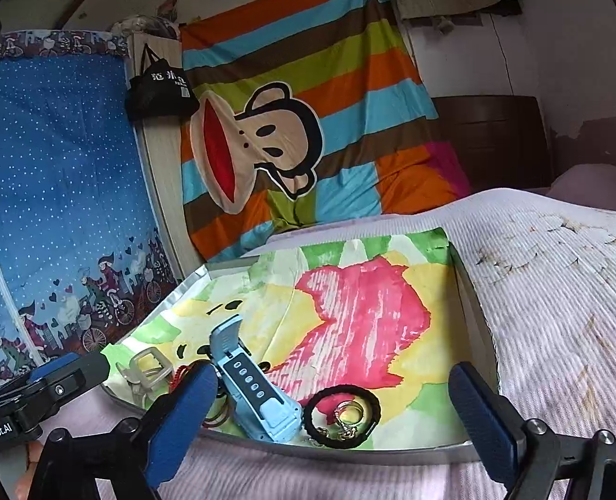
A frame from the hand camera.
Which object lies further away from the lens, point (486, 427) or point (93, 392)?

point (93, 392)

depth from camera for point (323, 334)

approximately 10 inches

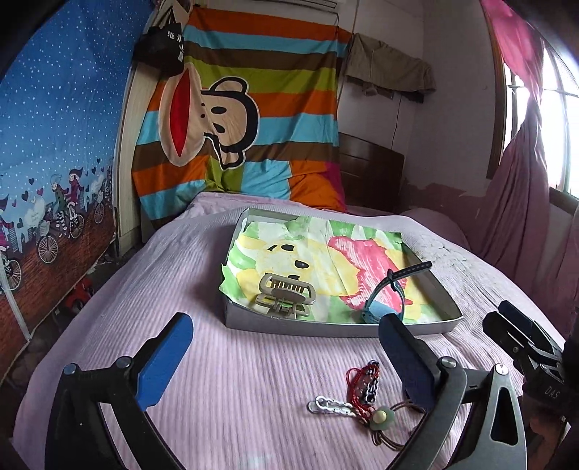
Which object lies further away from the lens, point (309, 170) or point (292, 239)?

point (309, 170)

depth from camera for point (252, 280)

approximately 11 inches

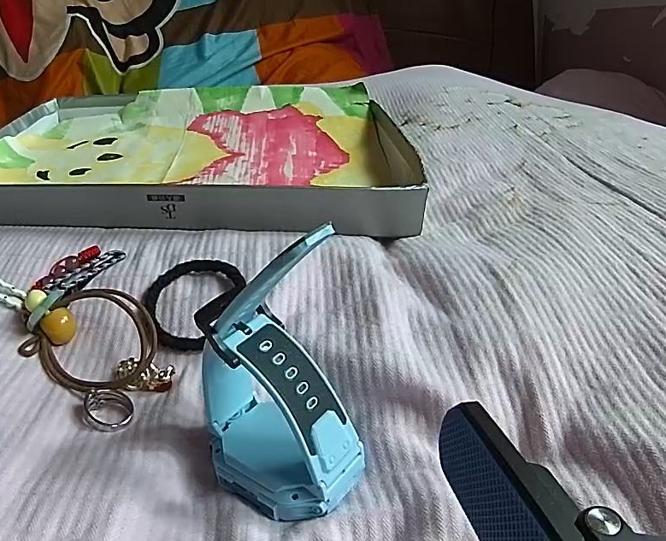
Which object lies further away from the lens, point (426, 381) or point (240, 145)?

point (240, 145)

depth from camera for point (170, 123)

approximately 19 inches

